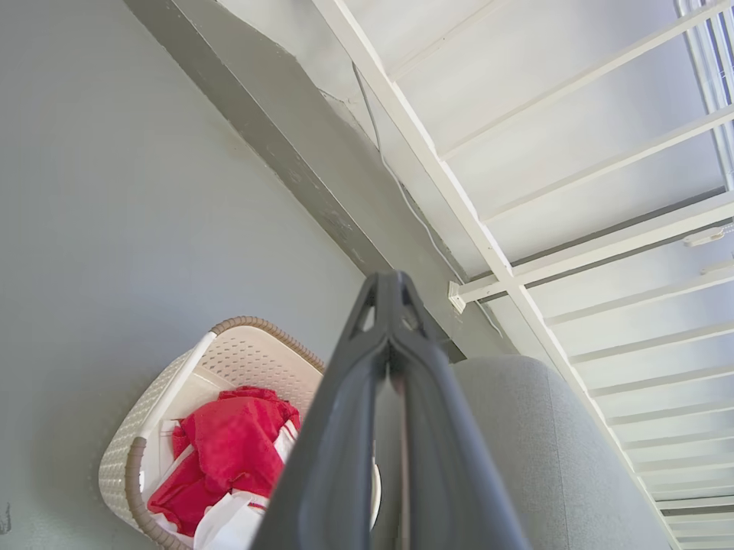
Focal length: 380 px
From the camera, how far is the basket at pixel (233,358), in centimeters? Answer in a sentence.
The basket at pixel (233,358) is at a depth of 49.2 cm.
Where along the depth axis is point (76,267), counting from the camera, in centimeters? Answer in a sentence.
From where the picture was taken, point (76,267) is about 42.6 cm away.
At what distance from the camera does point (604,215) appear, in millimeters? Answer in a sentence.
Measured from the camera, point (604,215) is 1024 mm away.
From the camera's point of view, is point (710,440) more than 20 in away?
Yep.
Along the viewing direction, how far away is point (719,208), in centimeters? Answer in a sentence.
Point (719,208) appears at a camera distance of 74.2 cm.
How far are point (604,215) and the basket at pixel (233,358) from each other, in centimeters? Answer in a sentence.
Measured point to point, point (604,215) and the basket at pixel (233,358) are 103.3 cm apart.
